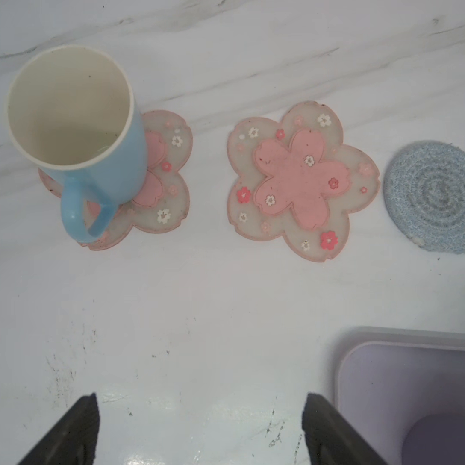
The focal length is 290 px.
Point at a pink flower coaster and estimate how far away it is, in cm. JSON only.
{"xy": [307, 180], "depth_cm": 28.6}
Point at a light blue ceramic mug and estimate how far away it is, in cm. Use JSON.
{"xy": [73, 116], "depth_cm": 23.4}
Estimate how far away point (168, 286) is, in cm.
27.0
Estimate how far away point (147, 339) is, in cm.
26.2
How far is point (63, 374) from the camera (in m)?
0.257
